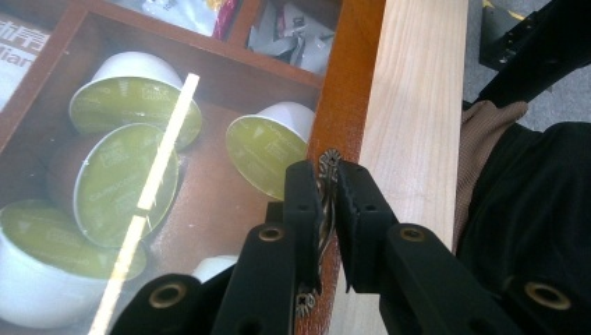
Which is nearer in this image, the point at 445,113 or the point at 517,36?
the point at 445,113

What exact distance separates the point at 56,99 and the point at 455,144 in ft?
0.75

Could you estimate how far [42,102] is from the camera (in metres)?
0.11

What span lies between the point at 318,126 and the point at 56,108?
0.285 feet

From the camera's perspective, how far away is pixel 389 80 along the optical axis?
223 millimetres

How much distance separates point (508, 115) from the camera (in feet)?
0.96

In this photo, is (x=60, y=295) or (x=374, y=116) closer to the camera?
(x=60, y=295)

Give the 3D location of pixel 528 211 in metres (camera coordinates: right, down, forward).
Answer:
(0.195, 0.036, 0.250)

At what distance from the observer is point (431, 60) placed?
0.24m

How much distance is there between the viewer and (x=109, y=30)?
0.12m

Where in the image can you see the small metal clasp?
[325,183]

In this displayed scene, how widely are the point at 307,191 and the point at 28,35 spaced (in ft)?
0.40

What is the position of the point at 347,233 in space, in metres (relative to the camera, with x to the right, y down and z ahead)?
(0.015, 0.018, 0.085)

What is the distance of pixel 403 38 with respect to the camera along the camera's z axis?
23.9 centimetres

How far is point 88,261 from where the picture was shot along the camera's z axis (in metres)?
0.09

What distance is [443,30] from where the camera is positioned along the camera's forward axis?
0.826ft

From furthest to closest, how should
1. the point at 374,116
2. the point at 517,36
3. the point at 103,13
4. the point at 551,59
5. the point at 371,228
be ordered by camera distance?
1. the point at 517,36
2. the point at 551,59
3. the point at 374,116
4. the point at 103,13
5. the point at 371,228

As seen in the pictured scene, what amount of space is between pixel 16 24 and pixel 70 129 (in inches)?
2.52
